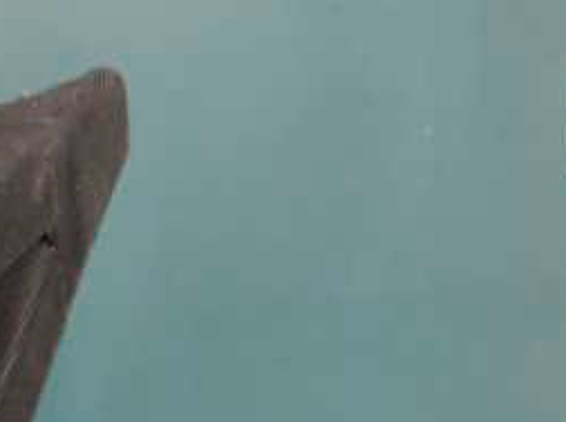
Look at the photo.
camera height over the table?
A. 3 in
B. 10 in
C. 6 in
B. 10 in
